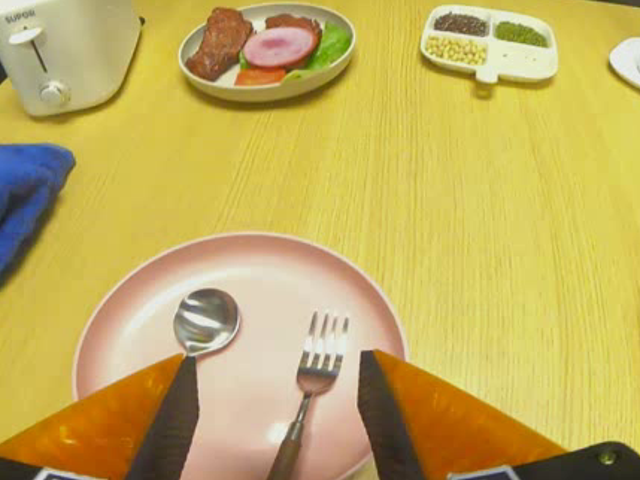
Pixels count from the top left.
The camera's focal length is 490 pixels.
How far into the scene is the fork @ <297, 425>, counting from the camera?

Approximately 25.3 cm

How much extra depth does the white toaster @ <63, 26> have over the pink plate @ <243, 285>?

Approximately 6.6 cm

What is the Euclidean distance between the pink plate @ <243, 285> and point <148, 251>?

Approximately 8.8 cm

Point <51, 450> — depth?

Approximately 8.5 cm

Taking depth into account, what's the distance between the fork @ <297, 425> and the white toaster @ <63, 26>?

Approximately 44.7 cm

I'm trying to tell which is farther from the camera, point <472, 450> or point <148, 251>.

Point <148, 251>

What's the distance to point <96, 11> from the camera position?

Approximately 42.0 cm

